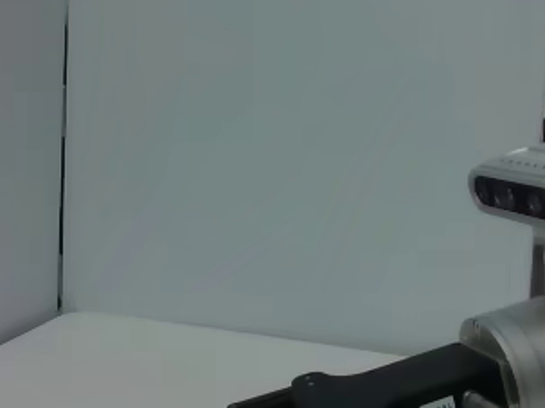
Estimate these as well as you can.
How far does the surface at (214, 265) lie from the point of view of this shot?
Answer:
37.0 in
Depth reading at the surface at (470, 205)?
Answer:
34.4 in
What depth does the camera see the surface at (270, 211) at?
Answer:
36.2 in
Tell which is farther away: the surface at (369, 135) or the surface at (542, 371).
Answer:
the surface at (369, 135)
